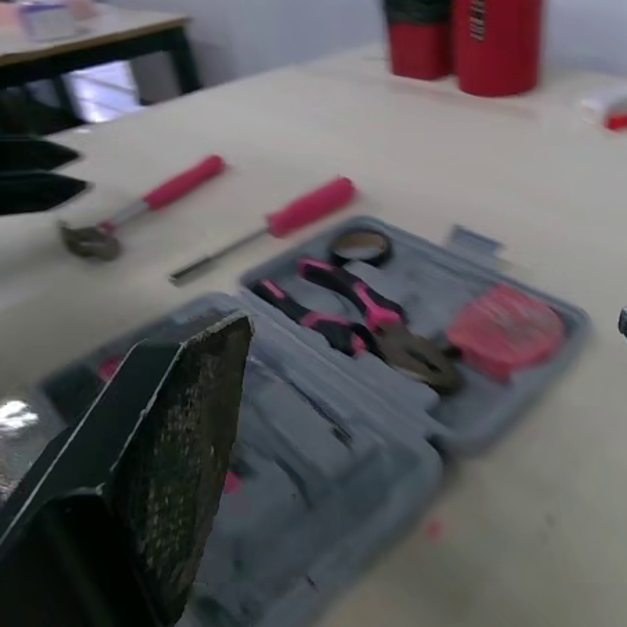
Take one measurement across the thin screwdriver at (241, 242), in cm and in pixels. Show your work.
True size ≈ 16.3 cm
Edge pixels: (169, 280), (353, 185)
Size in pixels = √((353 − 169)² + (280 − 185)²) = 207 px
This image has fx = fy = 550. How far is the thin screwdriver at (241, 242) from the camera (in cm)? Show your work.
Distance from the camera = focal length × true size ÷ size in pixels = 550 × 16.3 ÷ 207 = 43.3 cm
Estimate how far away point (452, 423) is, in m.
0.257
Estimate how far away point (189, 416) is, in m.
0.072
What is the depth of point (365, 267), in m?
0.356
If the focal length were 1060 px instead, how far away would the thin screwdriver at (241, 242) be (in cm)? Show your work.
Distance from the camera = focal length × true size ÷ size in pixels = 1060 × 16.3 ÷ 207 = 83.5 cm
